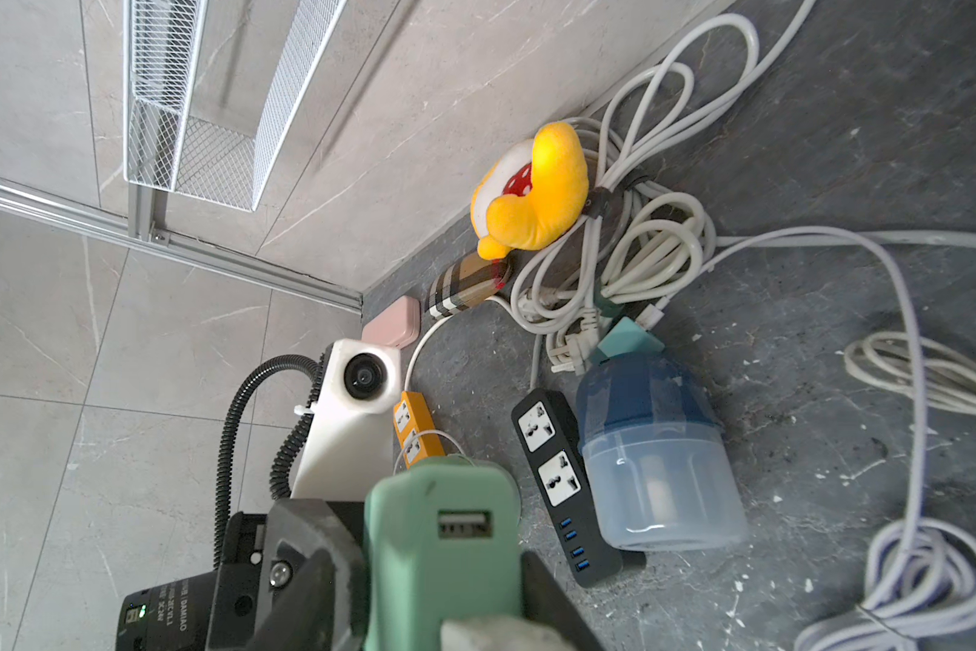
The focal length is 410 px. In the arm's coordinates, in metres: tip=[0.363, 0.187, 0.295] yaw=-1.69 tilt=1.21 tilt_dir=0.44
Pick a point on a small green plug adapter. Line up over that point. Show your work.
Small green plug adapter: pixel (443, 510)
Going straight down, the gripper lands at: (430, 568)
Error right in the image ≈ 0.021 m
Error up in the image ≈ 0.011 m
Image right, in the arm's axes = (cos(yaw), sin(yaw)) = (cos(-1.69), sin(-1.69)) = (-0.119, -0.993)
Image up, in the arm's axes = (-sin(yaw), cos(yaw)) = (0.993, -0.119)
Move = error right × image right + error up × image up = 0.021 × (-0.119, -0.993) + 0.011 × (0.993, -0.119) = (0.008, -0.022) m
Goal = tip + move = (0.363, 0.187) + (0.008, -0.022) = (0.371, 0.165) m
Distance to move = √(0.008² + (-0.022)²) = 0.023 m
Lined up to begin with (within 0.02 m)? 0.023 ≥ 0.02, so no
